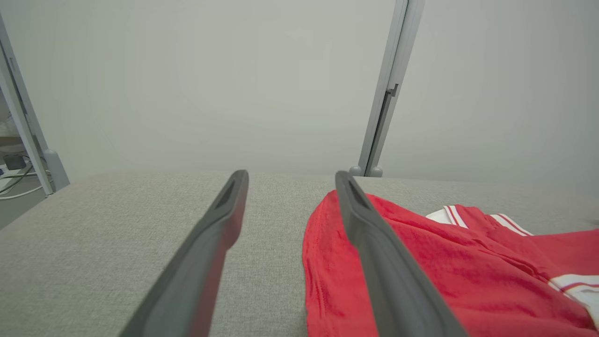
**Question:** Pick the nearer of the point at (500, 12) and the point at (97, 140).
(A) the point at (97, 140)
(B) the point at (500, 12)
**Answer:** (B) the point at (500, 12)

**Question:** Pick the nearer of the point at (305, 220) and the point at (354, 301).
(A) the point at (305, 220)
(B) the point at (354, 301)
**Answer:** (B) the point at (354, 301)

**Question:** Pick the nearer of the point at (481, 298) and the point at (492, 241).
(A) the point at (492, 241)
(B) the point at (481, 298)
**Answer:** (B) the point at (481, 298)

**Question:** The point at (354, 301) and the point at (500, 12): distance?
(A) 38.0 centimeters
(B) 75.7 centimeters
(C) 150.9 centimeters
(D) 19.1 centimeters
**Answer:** (B) 75.7 centimeters

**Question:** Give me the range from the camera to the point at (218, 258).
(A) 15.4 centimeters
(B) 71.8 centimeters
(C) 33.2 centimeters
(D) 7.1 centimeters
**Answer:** (D) 7.1 centimeters

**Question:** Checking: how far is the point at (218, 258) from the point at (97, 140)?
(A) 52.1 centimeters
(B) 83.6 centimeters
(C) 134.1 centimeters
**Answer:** (B) 83.6 centimeters

